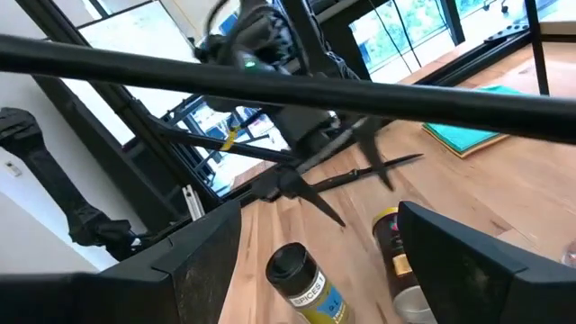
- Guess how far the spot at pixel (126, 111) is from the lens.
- around 54.0 centimetres
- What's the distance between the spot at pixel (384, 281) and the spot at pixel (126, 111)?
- around 52.0 centimetres
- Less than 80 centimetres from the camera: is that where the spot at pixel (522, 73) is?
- yes
